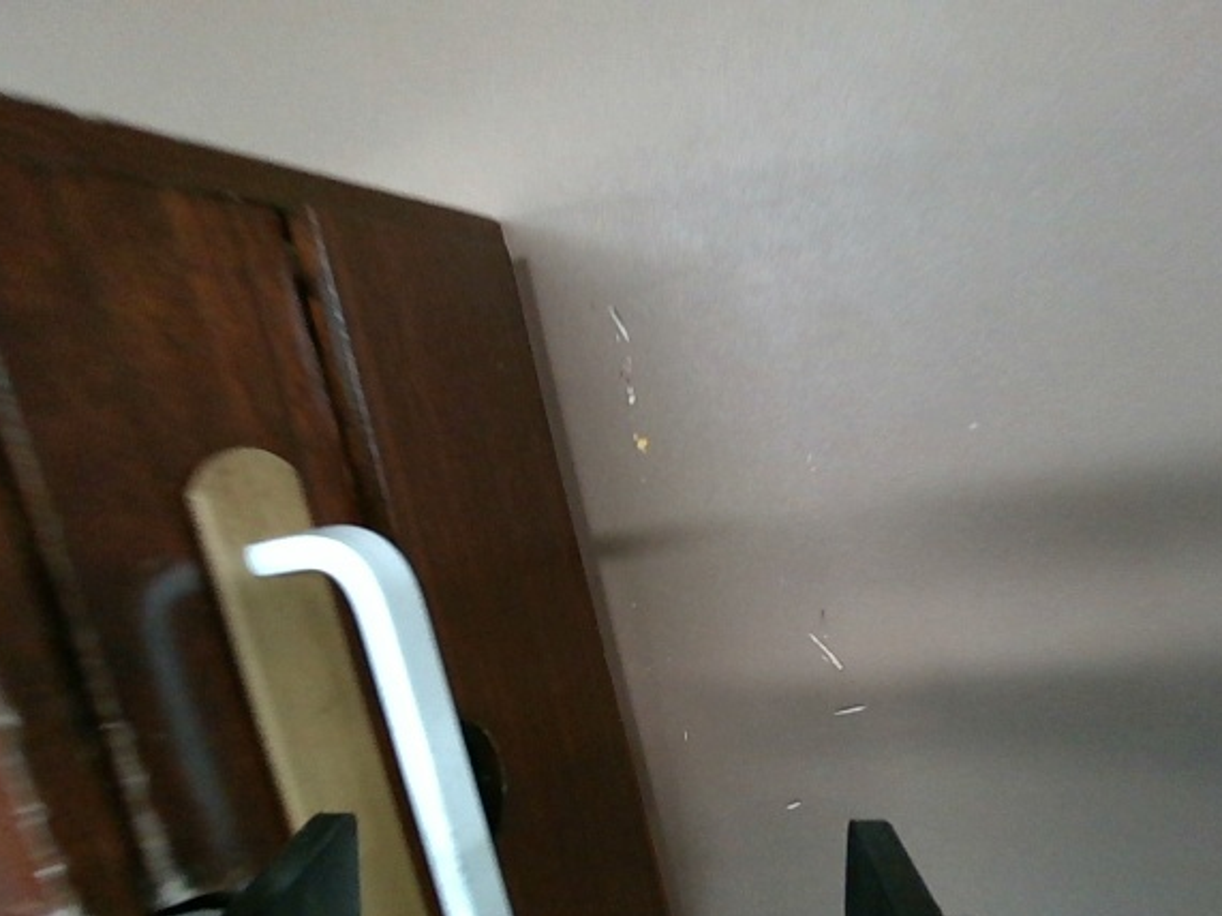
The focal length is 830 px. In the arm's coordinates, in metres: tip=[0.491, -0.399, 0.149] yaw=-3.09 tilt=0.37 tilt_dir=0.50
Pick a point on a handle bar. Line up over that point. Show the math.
Handle bar: at (403, 685)
Spot straight below the gripper: (770, 591)
Offset right in the image ≈ -0.045 m
Offset up in the image ≈ 0.027 m, ignoring height (the point only appears below the landing spot because of the viewpoint)
Image right, in the arm's axes = (cos(yaw), sin(yaw)) = (cos(-3.09), sin(-3.09)) = (-0.999, -0.052)
Image up, in the arm's axes = (-sin(yaw), cos(yaw)) = (0.052, -0.999)
Move = offset right · image right + offset up · image up = -0.045 · (-0.999, -0.052) + 0.027 · (0.052, -0.999) = (0.046, -0.025) m
Target = tip + move = (0.491, -0.399) + (0.046, -0.025) = (0.537, -0.424) m
Distance to move = √(0.046² + (-0.025)²) = 0.052 m
Lined up already (within 0.02 m)? 0.052 ≥ 0.02, so no
